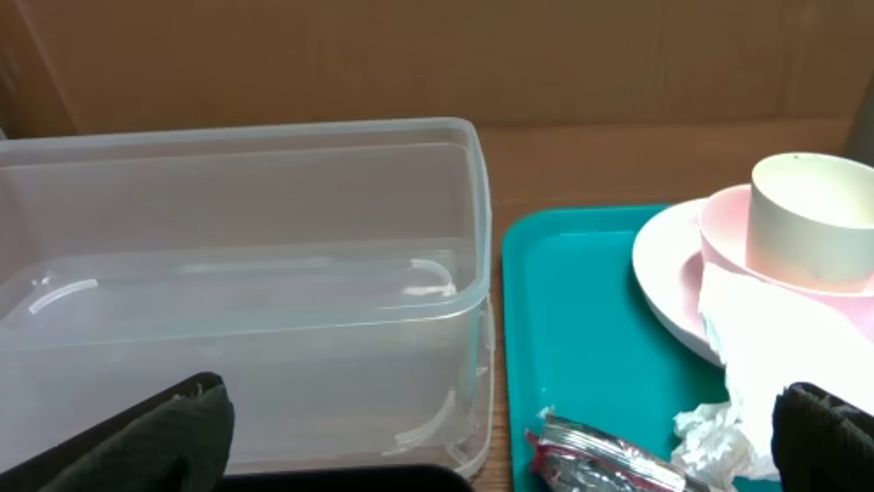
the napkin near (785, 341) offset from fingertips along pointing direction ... 14.6 centimetres
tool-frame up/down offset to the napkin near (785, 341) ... down 10.8 centimetres
